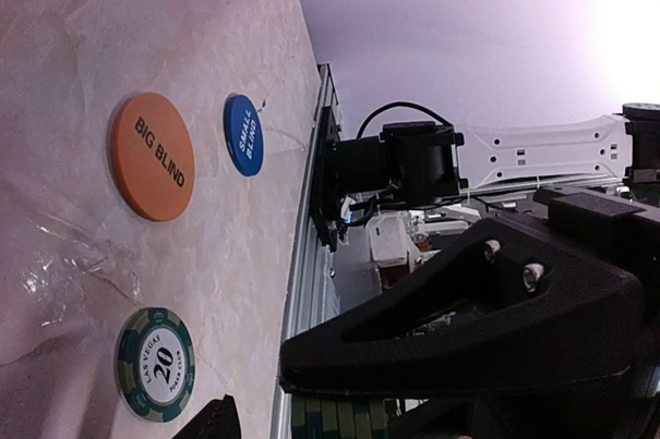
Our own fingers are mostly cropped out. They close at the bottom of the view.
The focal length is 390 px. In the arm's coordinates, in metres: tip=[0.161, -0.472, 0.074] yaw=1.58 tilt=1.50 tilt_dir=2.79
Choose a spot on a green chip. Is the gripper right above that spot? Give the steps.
Green chip: pixel (156, 370)
Where the gripper would land: (154, 414)
Gap right in the image ≈ -0.004 m
Gap up in the image ≈ 0.015 m
Image right, in the arm's axes = (cos(yaw), sin(yaw)) = (cos(1.58), sin(1.58)) = (-0.009, 1.000)
Image up, in the arm's axes = (-sin(yaw), cos(yaw)) = (-1.000, -0.009)
Move = gap right × image right + gap up × image up = -0.004 × (-0.009, 1.000) + 0.015 × (-1.000, -0.009) = (-0.015, -0.004) m
Target = tip + move = (0.161, -0.472) + (-0.015, -0.004) = (0.146, -0.476) m
Length of the move = √((-0.015)² + (-0.004)²) = 0.016 m
Lined up (within 0.02 m)? 0.016 < 0.02, so yes
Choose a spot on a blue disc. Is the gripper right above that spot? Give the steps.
Blue disc: pixel (241, 120)
Where the gripper would land: (154, 414)
Gap right in the image ≈ -0.007 m (measured in the arm's xy plane; from this camera angle, the point appears right of the landing spot)
Gap up in the image ≈ 0.161 m
Image right, in the arm's axes = (cos(yaw), sin(yaw)) = (cos(1.58), sin(1.58)) = (-0.009, 1.000)
Image up, in the arm's axes = (-sin(yaw), cos(yaw)) = (-1.000, -0.009)
Move = gap right × image right + gap up × image up = -0.007 × (-0.009, 1.000) + 0.161 × (-1.000, -0.009) = (-0.161, -0.008) m
Target = tip + move = (0.161, -0.472) + (-0.161, -0.008) = (0.000, -0.480) m
Length of the move = √((-0.161)² + (-0.008)²) = 0.161 m
Lined up (within 0.02 m)? 0.161 ≥ 0.02, so no
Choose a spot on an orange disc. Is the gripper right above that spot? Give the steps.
Orange disc: pixel (151, 144)
Where the gripper would land: (154, 414)
Gap right in the image ≈ -0.048 m
Gap up in the image ≈ 0.079 m
Image right, in the arm's axes = (cos(yaw), sin(yaw)) = (cos(1.58), sin(1.58)) = (-0.009, 1.000)
Image up, in the arm's axes = (-sin(yaw), cos(yaw)) = (-1.000, -0.009)
Move = gap right × image right + gap up × image up = -0.048 × (-0.009, 1.000) + 0.079 × (-1.000, -0.009) = (-0.079, -0.049) m
Target = tip + move = (0.161, -0.472) + (-0.079, -0.049) = (0.082, -0.521) m
Length of the move = √((-0.079)² + (-0.049)²) = 0.093 m
Lined up (within 0.02 m)? 0.093 ≥ 0.02, so no
